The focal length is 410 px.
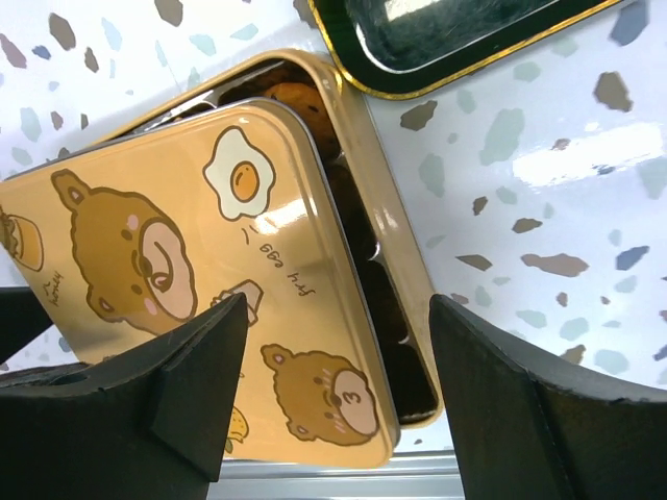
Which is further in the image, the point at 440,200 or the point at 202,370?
the point at 440,200

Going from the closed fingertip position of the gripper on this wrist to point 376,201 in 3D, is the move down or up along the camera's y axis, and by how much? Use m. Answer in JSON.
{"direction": "up", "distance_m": 0.039}

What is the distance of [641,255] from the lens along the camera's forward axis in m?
0.195

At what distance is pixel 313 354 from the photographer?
0.595ft

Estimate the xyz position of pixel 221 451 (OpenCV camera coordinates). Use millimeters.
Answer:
(-35, 56, 117)

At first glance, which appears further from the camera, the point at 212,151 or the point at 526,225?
the point at 526,225

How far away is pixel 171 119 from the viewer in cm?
17.1

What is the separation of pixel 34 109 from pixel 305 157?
0.213 metres

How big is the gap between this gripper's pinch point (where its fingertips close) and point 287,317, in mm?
36

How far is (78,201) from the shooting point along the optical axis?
0.182m

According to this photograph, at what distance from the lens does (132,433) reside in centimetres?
6.8

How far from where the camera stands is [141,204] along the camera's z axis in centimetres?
17.3

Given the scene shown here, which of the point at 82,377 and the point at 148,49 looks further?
the point at 148,49

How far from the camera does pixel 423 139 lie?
0.655 ft

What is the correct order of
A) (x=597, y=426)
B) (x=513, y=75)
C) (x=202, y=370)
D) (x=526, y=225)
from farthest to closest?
(x=526, y=225) → (x=513, y=75) → (x=202, y=370) → (x=597, y=426)

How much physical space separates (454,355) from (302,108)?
0.108 m

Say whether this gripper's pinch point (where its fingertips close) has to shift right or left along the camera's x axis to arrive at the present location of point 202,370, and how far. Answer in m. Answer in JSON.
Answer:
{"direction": "left", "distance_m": 0.033}

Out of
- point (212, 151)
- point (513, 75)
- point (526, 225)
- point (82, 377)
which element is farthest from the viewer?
point (526, 225)

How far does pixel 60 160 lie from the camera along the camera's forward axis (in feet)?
0.582

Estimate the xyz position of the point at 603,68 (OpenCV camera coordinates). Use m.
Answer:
(0.110, -0.079, 0.170)

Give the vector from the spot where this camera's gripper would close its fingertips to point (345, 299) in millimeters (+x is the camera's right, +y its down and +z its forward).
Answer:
(3, -1, 15)

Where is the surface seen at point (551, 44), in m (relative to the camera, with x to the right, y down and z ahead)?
(0.088, -0.089, 0.171)

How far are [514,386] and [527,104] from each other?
0.149 meters

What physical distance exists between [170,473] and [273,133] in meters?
0.105

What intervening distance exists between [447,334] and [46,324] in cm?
25.2

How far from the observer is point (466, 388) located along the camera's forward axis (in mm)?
107

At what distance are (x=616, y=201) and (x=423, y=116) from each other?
98 millimetres
